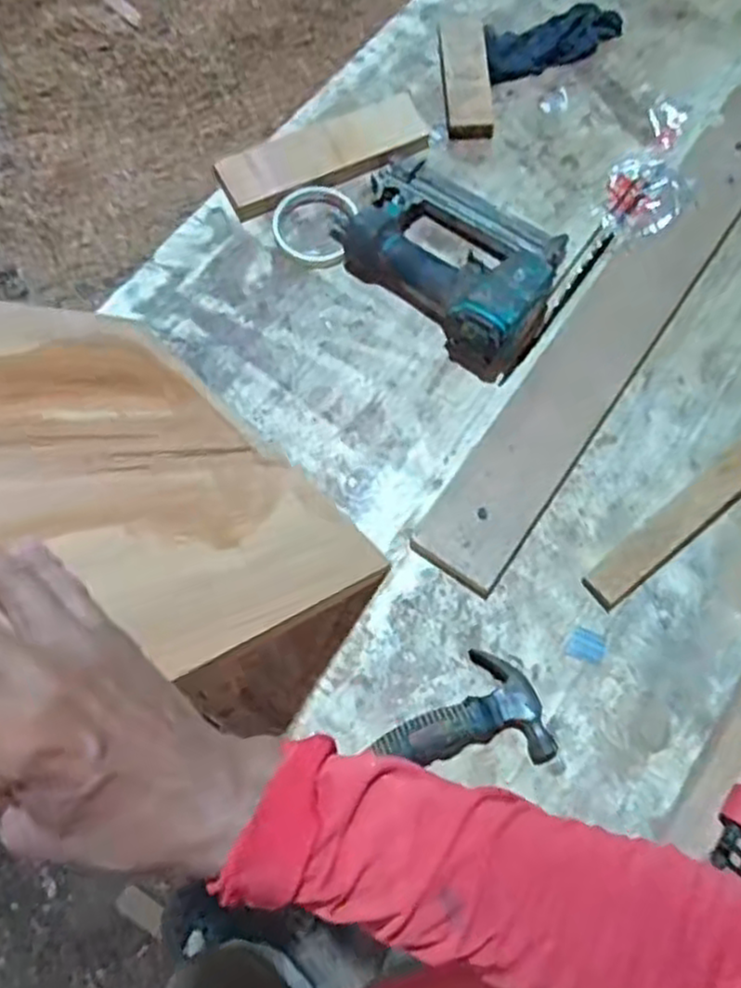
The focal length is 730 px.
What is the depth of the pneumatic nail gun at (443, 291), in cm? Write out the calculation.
Opposite edges: (339, 220), (525, 354)
Physical size ~ 22.4 cm
Apparent size = sqrt((525 - 339)**2 + (354 - 220)**2) = 229 px
Distance from the camera = focal length * physical size / apparent size = 730 * 22.4 / 229 = 71.4 cm
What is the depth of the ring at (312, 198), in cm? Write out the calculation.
Opposite edges: (273, 212), (357, 212)
Physical size ~ 8.7 cm
Apparent size = 357 - 273 = 84 px
Distance from the camera = focal length * physical size / apparent size = 730 * 8.7 / 84 = 75.6 cm
